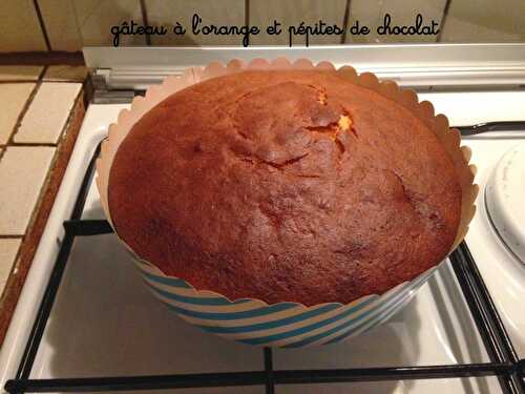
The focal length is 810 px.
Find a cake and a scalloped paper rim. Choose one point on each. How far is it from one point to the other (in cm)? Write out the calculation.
Cake: at (285, 187), depth ≈ 47.4 cm
Scalloped paper rim: at (286, 64), depth ≈ 57.8 cm
Gap in the image plane ≈ 8.9 cm
Depth gap = 57.8 − 47.4 = 10.4 cm
Straight-line distance = √(gap in the image plane² + depth gap²) = √(8.9² + 10.4²) = 13.7 cm
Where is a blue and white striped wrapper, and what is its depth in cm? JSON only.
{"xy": [282, 313], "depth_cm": 44.4}
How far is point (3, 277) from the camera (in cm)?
52.0
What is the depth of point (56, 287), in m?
0.524
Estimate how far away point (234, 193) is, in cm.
47.5
